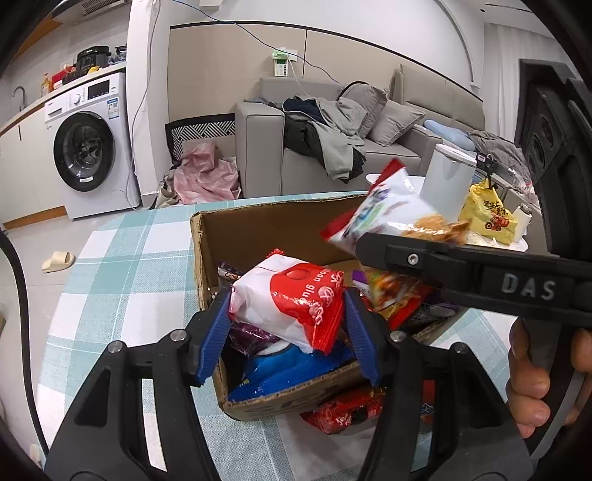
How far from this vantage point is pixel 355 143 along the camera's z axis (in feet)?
4.171

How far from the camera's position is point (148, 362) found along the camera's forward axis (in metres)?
0.060

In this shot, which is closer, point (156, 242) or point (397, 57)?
point (156, 242)

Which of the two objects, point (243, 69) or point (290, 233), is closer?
point (290, 233)

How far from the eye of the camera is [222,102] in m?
1.425

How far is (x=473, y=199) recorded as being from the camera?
65.4 cm

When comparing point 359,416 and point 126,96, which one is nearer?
point 359,416

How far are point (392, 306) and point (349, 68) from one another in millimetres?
1948

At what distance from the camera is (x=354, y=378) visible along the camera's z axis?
122 millimetres

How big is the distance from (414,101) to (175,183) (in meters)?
2.068

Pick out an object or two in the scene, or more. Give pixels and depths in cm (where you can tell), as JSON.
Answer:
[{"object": "washing machine", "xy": [88, 144]}, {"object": "tablecloth", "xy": [122, 281], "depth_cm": 26.0}, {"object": "white canister", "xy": [446, 181], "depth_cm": 56.0}, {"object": "yellow bag", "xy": [488, 214]}, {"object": "sofa", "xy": [387, 153], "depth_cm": 130.2}, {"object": "red packet", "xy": [347, 410], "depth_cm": 11.5}]

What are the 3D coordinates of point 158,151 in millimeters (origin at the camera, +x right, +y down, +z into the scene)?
(-857, -518, 1228)

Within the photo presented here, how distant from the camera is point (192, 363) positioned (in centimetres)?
6.3

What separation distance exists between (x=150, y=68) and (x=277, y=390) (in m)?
1.431

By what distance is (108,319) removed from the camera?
0.207 metres

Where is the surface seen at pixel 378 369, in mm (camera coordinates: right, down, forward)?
(29, 46, 62)

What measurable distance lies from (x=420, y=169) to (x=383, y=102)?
56.3 centimetres

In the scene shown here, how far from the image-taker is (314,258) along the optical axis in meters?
0.282
